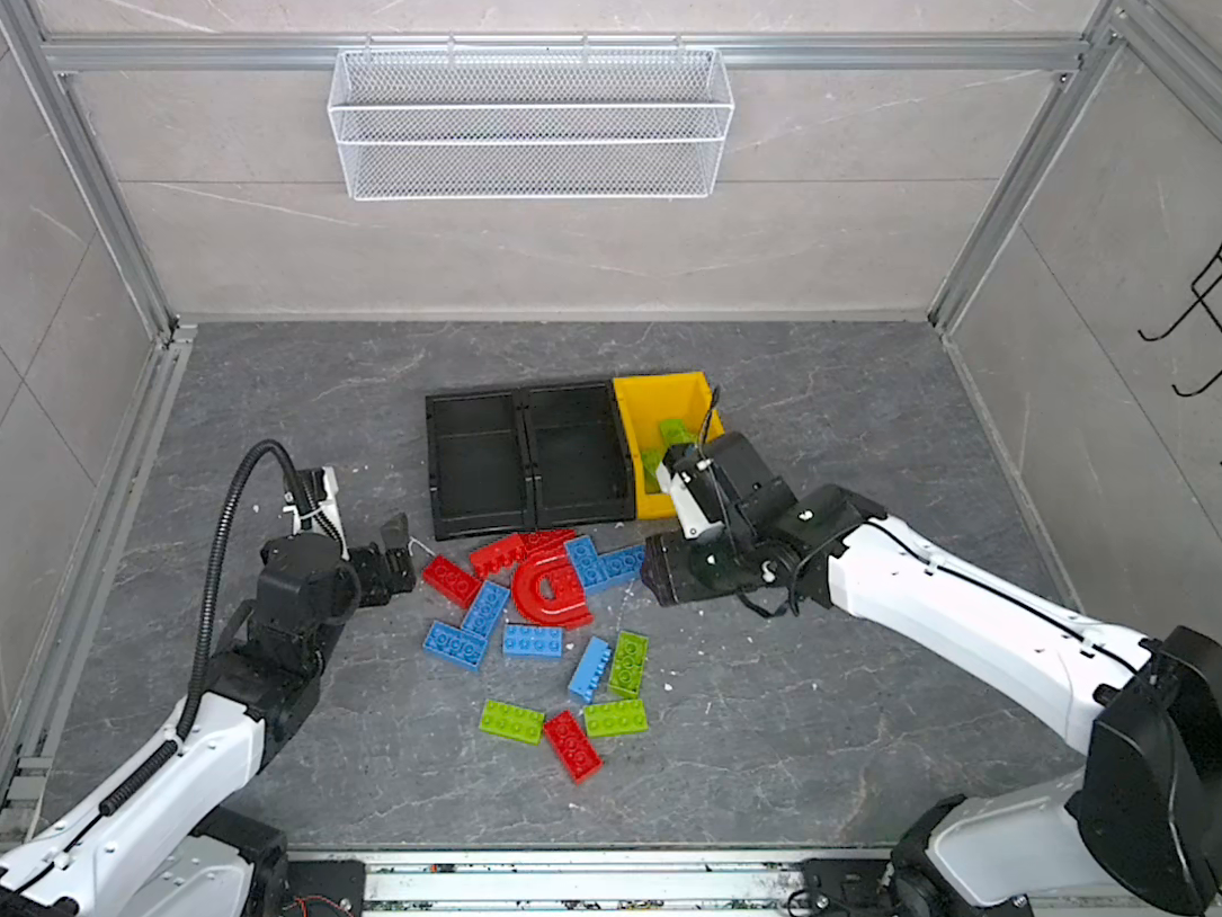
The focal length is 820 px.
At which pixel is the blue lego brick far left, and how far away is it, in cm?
(452, 642), 89.8 cm
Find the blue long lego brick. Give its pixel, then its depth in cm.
(484, 612), 91.9 cm
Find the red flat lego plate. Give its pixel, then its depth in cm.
(462, 587), 93.5 cm
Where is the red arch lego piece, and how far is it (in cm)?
(550, 589), 94.6 cm
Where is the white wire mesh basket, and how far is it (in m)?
(402, 133), 0.903 m
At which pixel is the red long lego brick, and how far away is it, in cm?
(505, 555), 95.9 cm
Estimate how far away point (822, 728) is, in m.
0.859
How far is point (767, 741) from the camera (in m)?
0.847
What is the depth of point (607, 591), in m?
0.948
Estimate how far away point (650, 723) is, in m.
0.854
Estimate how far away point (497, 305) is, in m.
1.256
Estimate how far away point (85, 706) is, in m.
0.873
